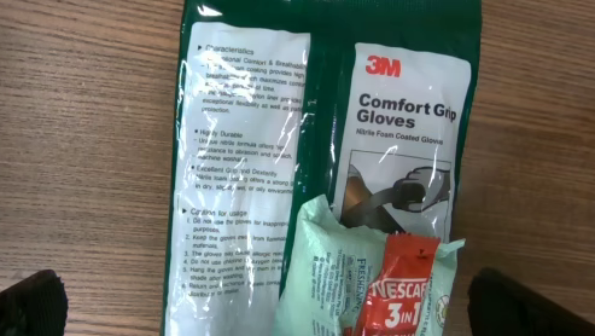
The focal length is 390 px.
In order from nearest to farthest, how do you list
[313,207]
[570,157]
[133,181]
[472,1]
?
1. [313,207]
2. [133,181]
3. [472,1]
4. [570,157]

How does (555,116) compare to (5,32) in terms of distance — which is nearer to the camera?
(5,32)

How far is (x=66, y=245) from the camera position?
167mm

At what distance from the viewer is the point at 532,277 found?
21.6 cm

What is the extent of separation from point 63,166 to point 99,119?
0.085 ft

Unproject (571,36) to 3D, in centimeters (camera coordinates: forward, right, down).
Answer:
(20.6, 13.9, -6.7)

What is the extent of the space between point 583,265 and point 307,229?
171 millimetres

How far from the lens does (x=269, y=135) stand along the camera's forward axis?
0.549 ft

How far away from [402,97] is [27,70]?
0.163 meters

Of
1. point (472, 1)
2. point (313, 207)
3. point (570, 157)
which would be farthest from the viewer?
point (570, 157)

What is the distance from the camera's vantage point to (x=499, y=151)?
0.204m

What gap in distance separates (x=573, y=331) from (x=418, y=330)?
88 millimetres

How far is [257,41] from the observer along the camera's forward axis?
0.162m

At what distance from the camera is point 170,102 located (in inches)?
6.69

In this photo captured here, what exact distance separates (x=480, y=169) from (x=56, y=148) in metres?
0.201

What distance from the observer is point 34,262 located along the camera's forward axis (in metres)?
0.165

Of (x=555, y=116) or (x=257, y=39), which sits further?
(x=555, y=116)

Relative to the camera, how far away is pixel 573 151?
21.3 cm

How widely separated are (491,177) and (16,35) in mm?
231

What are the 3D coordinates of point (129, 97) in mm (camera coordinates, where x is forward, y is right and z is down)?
(166, -74, -31)

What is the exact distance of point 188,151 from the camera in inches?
6.34

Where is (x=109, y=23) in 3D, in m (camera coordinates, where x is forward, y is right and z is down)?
(0.161, -0.082, -0.062)

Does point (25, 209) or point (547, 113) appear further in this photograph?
point (547, 113)
